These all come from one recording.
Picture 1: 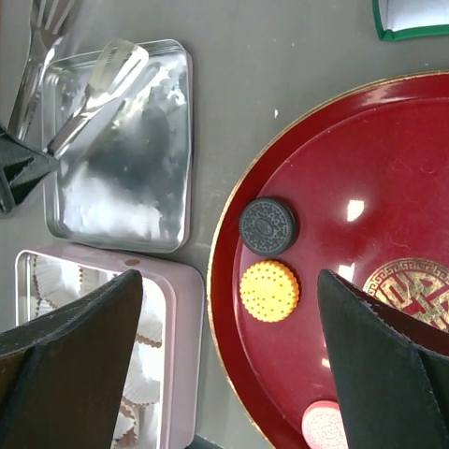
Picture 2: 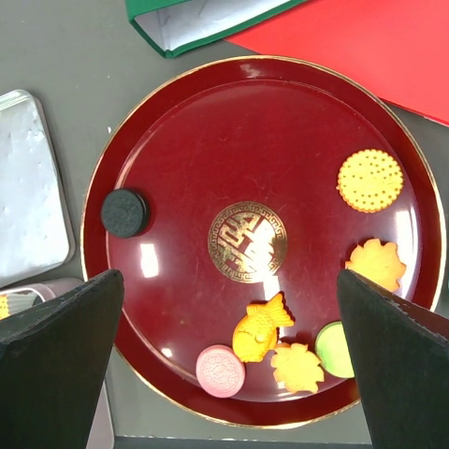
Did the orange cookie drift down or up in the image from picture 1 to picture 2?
up
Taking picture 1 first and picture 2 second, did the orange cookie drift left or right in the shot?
right
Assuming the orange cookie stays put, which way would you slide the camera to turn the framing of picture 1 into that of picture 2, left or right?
left
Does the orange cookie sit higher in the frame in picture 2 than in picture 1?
yes
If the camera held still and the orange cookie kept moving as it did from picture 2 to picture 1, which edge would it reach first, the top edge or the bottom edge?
the bottom edge
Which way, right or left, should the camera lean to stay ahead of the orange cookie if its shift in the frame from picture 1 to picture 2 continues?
right
